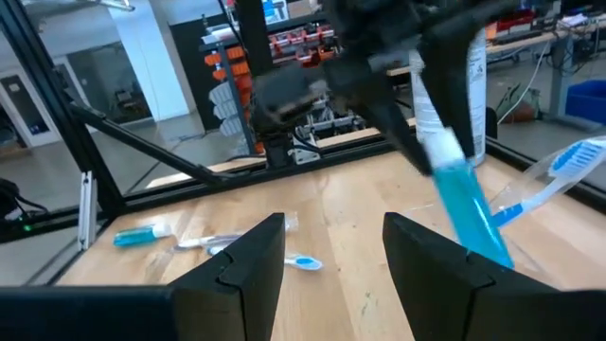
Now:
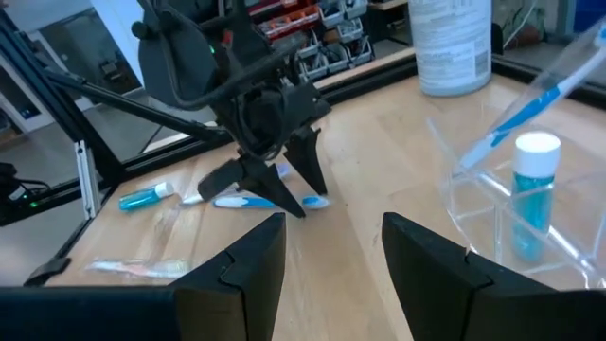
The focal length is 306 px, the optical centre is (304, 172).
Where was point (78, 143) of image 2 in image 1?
[85, 173]
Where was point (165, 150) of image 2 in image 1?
[168, 188]
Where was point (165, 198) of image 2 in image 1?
[161, 239]
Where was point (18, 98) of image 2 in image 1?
[30, 114]
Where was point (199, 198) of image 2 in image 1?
[195, 243]
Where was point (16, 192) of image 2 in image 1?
[13, 213]
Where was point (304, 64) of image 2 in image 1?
[311, 117]
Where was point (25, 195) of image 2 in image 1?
[21, 217]
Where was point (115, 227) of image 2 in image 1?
[107, 263]
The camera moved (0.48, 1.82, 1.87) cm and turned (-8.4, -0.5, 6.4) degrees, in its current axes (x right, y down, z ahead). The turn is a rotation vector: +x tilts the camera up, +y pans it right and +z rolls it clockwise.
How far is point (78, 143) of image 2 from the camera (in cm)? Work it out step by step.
In image 1: (85, 173)
Lens distortion: small
With the camera's turn undone = (85, 173) rotated by (8.4, 0.5, -6.4) degrees = (87, 152)
Disparity in x = 87 - 78 = 9 px, too small to triangulate
Depth by eye ≈ 56.7 cm
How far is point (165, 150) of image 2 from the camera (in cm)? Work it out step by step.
In image 1: (168, 188)
Lens distortion: small
With the camera's turn undone = (168, 188) rotated by (8.4, 0.5, -6.4) degrees = (171, 158)
Disparity in y = 158 - 150 = 8 px, too small to triangulate
Depth by eye ≈ 64.8 cm
